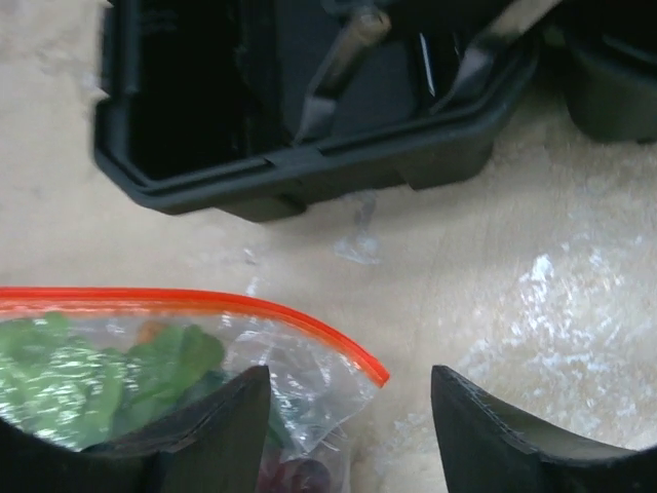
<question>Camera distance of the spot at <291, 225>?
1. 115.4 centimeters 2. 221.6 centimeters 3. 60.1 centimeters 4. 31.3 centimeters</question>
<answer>4. 31.3 centimeters</answer>
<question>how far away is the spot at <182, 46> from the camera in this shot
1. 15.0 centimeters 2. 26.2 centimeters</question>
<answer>2. 26.2 centimeters</answer>
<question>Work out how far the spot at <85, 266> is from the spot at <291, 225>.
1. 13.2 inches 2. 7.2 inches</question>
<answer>2. 7.2 inches</answer>
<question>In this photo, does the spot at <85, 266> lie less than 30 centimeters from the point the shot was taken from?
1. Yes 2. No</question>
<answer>2. No</answer>
